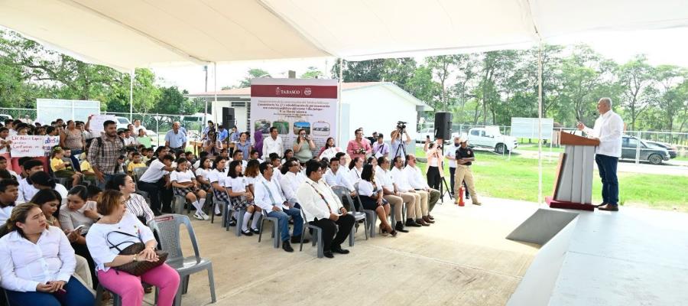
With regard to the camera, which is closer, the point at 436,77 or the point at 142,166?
the point at 142,166

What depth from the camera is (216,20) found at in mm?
7484

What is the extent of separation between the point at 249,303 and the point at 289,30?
517cm

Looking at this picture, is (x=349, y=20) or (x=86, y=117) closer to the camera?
(x=349, y=20)

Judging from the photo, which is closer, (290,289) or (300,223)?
(290,289)

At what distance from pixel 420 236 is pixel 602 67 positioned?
2051 cm

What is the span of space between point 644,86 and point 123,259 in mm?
24039

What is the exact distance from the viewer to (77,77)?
21156 millimetres

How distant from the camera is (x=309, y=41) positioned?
25.4 feet

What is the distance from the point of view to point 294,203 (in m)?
5.88

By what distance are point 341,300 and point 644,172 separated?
12896mm

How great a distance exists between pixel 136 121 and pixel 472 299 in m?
11.0

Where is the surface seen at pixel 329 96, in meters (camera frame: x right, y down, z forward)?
(-0.27, -1.09, 8.18)

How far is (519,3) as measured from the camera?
211 inches

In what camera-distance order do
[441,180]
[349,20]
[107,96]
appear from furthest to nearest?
[107,96] > [441,180] > [349,20]

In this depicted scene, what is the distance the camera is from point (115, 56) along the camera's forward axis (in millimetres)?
11211

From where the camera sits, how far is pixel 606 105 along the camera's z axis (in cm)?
523

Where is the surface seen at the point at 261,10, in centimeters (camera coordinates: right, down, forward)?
(-133, -231, 689)

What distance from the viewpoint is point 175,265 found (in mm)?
3350

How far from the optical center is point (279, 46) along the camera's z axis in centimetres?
829

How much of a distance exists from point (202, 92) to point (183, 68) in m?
8.36

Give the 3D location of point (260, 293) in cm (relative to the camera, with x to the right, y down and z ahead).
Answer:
(-73, 122, 369)

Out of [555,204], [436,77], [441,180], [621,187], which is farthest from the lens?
[436,77]
